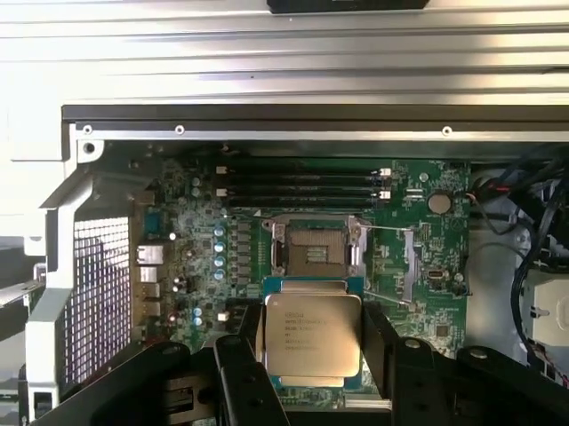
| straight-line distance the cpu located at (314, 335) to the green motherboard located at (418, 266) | 8.8 in |
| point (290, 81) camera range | 13.8 in |
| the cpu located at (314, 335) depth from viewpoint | 5.5 in |
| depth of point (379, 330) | 4.7 in |
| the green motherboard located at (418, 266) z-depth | 13.1 in |
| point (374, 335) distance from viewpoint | 4.9 in |
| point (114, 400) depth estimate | 3.1 in |
